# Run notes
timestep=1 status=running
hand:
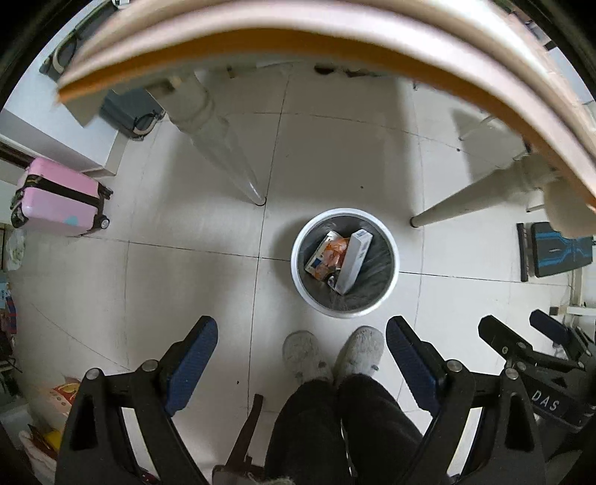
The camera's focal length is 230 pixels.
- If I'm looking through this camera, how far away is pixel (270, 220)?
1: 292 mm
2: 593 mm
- 2
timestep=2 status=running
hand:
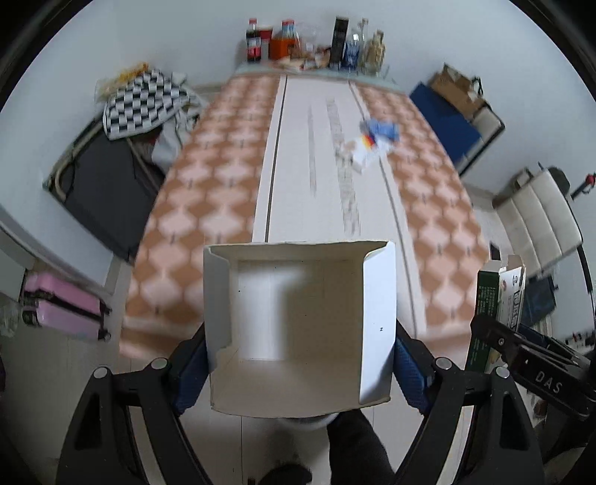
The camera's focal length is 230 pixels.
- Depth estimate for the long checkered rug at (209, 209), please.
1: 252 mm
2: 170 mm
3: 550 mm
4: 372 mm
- 4
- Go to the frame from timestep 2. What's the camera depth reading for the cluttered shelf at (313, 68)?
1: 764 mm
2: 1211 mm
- 1
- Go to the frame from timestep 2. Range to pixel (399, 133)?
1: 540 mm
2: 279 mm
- 1
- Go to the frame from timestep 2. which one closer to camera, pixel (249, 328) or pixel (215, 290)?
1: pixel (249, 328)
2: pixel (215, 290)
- 2
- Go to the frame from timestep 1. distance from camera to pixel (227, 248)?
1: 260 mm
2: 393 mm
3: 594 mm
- 3
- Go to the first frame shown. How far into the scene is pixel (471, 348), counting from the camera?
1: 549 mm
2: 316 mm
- 1
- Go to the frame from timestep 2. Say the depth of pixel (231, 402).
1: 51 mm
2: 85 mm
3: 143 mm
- 2
